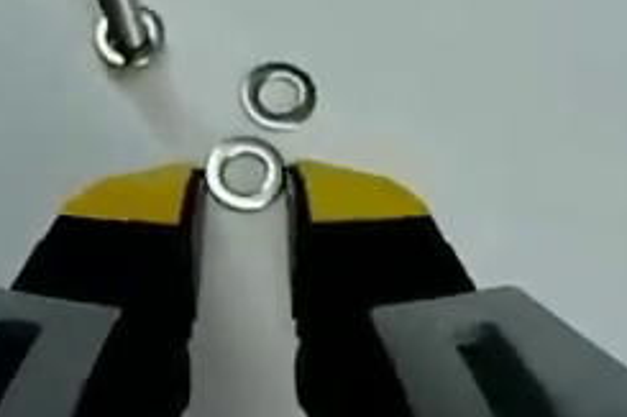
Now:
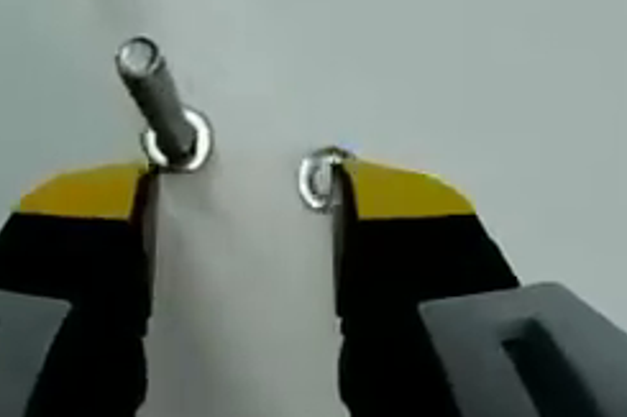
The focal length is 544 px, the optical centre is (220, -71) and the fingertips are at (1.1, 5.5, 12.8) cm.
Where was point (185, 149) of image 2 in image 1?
[138, 43]
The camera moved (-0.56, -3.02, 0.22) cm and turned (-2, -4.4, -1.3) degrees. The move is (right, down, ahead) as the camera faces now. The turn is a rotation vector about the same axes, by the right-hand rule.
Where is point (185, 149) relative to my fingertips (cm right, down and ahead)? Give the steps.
Match in image 1: (138, 43)
Lens distortion: too large to triangulate
Depth by eye ≈ 13.6 cm
Right of the camera ≈ -0.9 cm
Down from the camera ≈ 5.8 cm
Offset = (right, down, depth) − fingertips = (-0.9, 5.8, 13.6) − (1.1, 5.5, 12.8) = (-2.0, 0.3, 0.8) cm
If I closed now, would that point be between the fingertips? maybe
